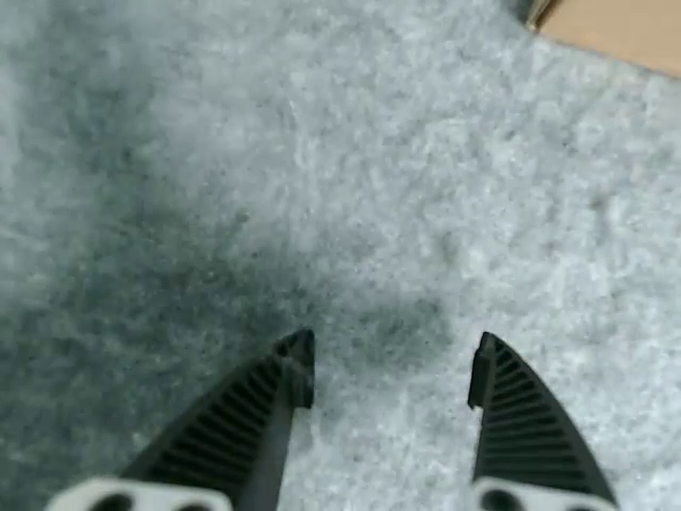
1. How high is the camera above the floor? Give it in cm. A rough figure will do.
13
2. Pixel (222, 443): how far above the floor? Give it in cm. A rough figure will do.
4
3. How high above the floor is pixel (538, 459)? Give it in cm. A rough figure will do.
5
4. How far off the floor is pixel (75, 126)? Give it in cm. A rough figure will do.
0
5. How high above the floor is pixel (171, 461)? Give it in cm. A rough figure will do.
5
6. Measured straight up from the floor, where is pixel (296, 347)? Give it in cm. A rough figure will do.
2
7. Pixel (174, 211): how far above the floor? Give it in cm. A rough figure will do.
0
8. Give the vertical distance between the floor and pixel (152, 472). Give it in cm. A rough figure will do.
5
